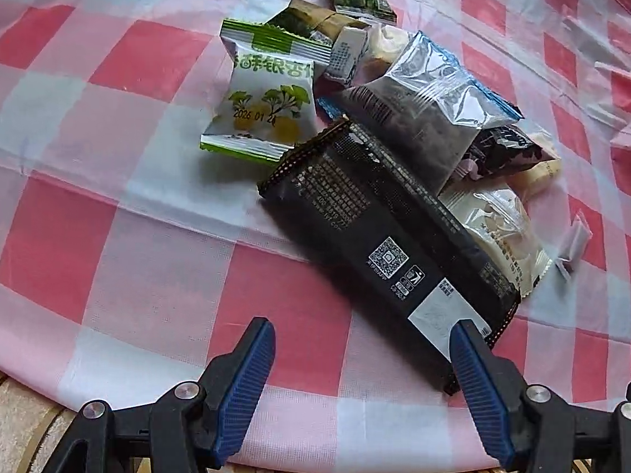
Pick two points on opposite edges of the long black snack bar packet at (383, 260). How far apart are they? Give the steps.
True size: about 5.8 cm
Endpoints: (348, 294), (441, 204)
Size in the image = sqrt((441 - 348)^2 + (294 - 204)^2) = 129 px
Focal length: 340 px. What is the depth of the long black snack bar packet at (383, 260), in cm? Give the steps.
Distance from the camera = focal length * true size / size in the image = 340 * 5.8 / 129 = 15.3 cm
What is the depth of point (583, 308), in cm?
21.5
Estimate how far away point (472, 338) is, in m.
0.100
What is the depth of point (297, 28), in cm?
15.9
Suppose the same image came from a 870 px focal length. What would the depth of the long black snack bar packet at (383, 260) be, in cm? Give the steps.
Distance from the camera = focal length * true size / size in the image = 870 * 5.8 / 129 = 39.1 cm
